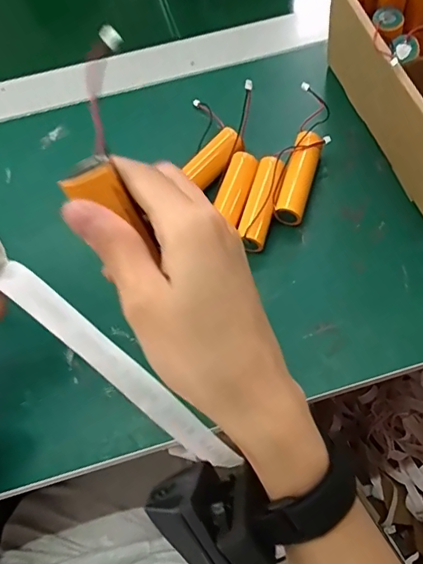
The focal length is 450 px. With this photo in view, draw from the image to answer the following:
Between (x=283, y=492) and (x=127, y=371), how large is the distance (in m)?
0.13

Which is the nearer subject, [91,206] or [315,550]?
[91,206]

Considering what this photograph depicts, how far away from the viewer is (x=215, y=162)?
1.232 feet

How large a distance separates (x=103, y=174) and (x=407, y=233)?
23.8cm

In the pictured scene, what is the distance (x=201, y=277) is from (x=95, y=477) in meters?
0.37

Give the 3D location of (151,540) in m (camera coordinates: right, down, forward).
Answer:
(-0.057, 0.252, 0.414)

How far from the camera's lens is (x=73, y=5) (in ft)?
3.44

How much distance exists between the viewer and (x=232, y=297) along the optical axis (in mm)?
174

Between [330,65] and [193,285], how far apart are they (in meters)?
0.33

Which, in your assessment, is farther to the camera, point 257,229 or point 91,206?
point 257,229

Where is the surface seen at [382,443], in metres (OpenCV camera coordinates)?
(0.287, 0.275, 0.680)

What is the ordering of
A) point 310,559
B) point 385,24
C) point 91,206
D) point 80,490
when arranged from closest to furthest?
point 91,206
point 310,559
point 385,24
point 80,490

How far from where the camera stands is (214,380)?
0.17 m

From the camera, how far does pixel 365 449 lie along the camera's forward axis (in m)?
0.73

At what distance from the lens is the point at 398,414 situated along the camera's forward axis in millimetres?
683

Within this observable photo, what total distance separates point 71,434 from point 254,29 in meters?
0.38

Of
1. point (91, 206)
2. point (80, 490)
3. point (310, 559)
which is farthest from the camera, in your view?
point (80, 490)

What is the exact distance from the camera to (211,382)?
170 mm

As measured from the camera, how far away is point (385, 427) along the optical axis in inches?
27.25

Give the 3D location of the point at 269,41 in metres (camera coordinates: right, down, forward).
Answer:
(0.060, -0.210, 0.449)

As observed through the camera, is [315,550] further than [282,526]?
Yes

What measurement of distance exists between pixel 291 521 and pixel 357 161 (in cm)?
28.9

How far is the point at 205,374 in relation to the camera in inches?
6.71
